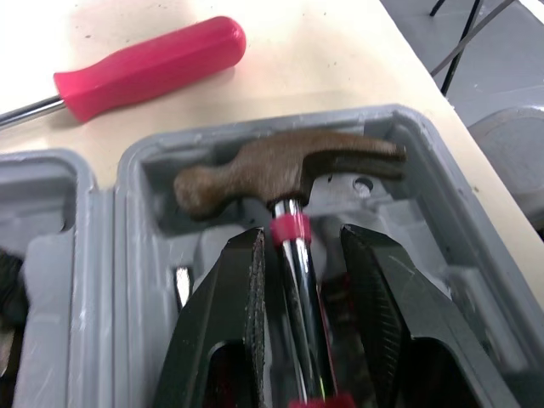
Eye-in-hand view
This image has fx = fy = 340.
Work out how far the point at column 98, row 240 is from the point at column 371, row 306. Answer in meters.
0.081 m
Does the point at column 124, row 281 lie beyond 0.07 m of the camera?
yes
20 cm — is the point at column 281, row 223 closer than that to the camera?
yes
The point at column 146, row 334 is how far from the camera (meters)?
0.093 m or so.
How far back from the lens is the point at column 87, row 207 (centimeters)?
10.7 cm, roughly.
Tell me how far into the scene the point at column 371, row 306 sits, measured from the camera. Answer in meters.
It's 0.076 m away.
